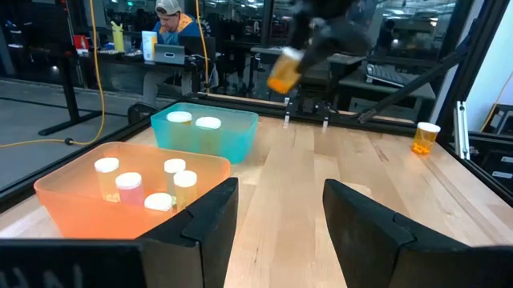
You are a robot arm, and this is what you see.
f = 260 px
whats the distance gripper tips -> the white cap seen at (107, 164)
Report lengths in cm. A rough figure will do. Answer in JSON.

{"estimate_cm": 29}

State the distance between the gripper fingertips and the orange bin seen at (88, 217). Report lengths in cm. A rough figure will do. Answer in JSON.

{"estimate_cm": 25}

How far off are the gripper fingertips from the teal bin seen at (225, 142) (cm)? A rough figure will do. Answer in JSON.

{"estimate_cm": 36}

